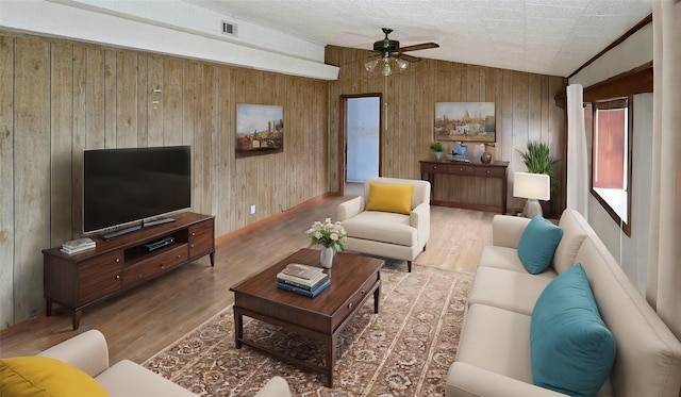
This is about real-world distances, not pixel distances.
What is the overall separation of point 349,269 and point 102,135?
2.56 metres

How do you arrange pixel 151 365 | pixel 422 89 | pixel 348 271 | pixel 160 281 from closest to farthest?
pixel 151 365, pixel 348 271, pixel 160 281, pixel 422 89

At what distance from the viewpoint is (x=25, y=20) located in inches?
116

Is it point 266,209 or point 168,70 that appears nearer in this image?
point 168,70

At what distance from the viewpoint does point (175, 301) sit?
3598mm

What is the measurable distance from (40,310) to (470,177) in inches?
252

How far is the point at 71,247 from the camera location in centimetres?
322

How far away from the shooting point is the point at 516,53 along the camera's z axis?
15.3ft

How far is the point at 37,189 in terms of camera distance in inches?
130

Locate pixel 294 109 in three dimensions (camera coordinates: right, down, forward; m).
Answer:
(-0.78, -1.51, 7.05)

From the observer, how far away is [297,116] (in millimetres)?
7180

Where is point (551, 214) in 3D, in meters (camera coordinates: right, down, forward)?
(3.43, 0.26, 6.79)

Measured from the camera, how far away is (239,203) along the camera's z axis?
5.78 meters

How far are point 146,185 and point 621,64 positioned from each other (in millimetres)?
4118

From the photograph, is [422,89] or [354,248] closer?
[354,248]

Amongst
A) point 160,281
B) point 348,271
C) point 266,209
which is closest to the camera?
point 348,271

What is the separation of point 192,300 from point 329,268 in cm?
131

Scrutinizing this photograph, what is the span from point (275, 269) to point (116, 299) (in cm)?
155

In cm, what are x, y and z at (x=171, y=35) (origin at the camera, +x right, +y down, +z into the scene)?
(-170, -164, 422)

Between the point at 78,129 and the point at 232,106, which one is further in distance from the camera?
the point at 232,106

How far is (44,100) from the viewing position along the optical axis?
329 centimetres

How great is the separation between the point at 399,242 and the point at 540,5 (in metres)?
2.47

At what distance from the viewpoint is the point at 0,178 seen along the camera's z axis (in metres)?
3.05
